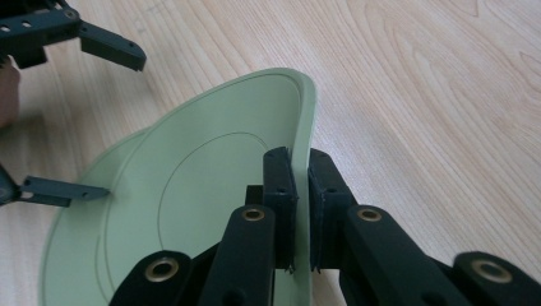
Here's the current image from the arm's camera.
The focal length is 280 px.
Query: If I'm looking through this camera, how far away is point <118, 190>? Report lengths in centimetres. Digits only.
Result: 17.6
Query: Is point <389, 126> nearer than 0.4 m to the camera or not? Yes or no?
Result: Yes
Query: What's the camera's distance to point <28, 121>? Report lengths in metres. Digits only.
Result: 0.230
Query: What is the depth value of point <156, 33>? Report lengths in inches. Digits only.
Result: 9.4
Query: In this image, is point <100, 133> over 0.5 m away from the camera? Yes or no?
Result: No
